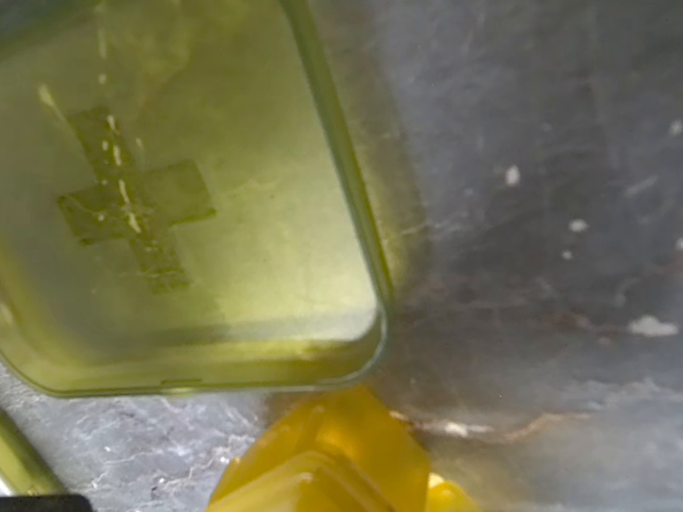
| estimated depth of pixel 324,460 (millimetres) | 97 |
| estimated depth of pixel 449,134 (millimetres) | 84 |
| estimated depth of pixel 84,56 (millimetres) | 91 |
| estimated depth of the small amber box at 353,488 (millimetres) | 98 |
